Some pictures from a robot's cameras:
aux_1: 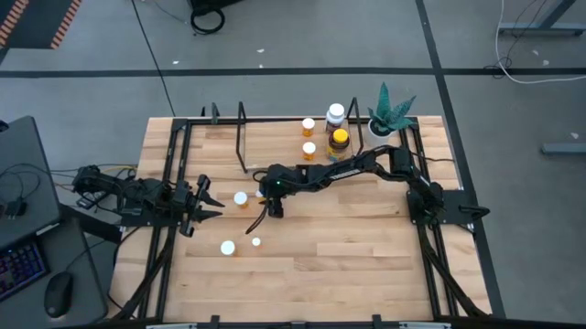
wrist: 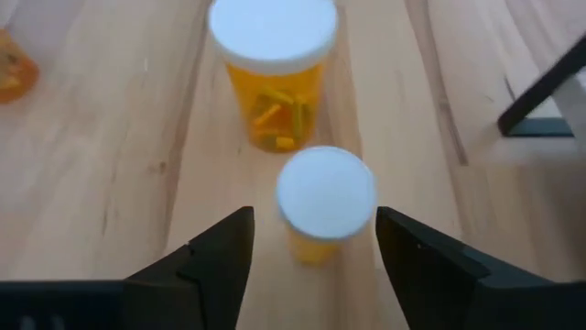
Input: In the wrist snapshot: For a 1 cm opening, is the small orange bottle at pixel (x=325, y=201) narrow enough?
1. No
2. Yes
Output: 1
